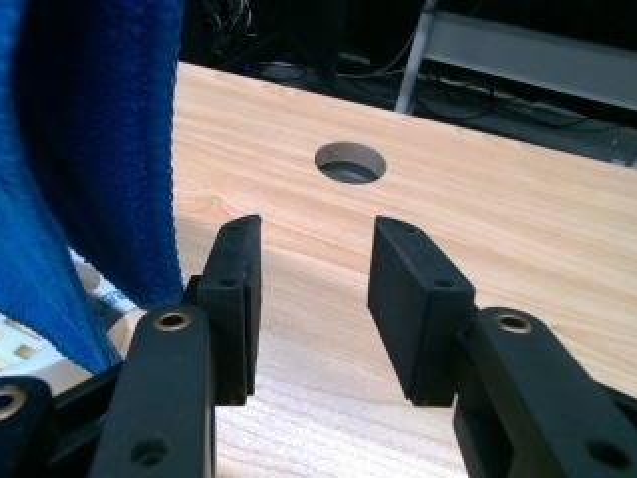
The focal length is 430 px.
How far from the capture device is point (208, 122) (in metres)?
0.32

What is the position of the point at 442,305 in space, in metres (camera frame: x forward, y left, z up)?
(0.076, -0.021, -0.011)

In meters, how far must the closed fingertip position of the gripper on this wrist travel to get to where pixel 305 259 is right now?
0.12

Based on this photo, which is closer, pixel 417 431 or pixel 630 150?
pixel 417 431

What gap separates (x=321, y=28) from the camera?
149.6 cm

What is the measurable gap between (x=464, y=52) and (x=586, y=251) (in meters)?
1.33

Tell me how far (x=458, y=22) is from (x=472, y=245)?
4.381ft

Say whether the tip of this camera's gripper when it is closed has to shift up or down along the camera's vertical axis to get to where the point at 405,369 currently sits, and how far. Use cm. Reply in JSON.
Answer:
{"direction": "down", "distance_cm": 1.9}

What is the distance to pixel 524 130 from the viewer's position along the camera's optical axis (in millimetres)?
1660

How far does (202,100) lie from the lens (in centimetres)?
34.4

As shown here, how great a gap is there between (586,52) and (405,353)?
1.53m

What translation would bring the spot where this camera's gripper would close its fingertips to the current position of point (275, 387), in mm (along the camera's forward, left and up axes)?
(68, 17, -56)

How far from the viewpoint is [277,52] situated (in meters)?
1.89

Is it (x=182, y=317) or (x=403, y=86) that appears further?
(x=403, y=86)

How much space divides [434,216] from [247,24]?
5.474ft

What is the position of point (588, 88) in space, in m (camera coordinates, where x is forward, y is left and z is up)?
(1.354, -0.799, 0.449)

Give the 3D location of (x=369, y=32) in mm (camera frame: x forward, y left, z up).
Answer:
(1799, -205, 849)

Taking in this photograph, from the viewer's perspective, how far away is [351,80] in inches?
71.98

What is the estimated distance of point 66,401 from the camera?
0.06m

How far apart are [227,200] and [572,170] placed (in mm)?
246

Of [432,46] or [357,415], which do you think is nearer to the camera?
[357,415]

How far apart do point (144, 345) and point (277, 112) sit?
0.994 ft

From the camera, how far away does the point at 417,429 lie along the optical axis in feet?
0.58

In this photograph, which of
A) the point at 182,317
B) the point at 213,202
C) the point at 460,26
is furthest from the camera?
the point at 460,26

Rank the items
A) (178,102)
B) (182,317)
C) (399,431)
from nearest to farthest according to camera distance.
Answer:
(182,317)
(399,431)
(178,102)

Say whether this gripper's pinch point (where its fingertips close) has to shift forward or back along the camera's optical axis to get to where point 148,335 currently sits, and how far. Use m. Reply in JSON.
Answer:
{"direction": "back", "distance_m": 0.048}

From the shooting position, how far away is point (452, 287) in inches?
3.00
